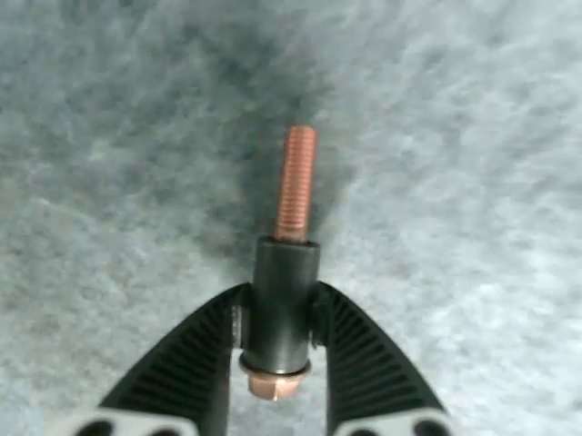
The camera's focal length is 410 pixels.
Along its longest axis, how long is the copper bolt?
A: 0.069 m
B: 0.016 m
C: 0.034 m
D: 0.143 m
Answer: C
Quick one: depth of the black sleeve?
A: 0.879 m
B: 0.446 m
C: 0.115 m
D: 0.227 m
Answer: C
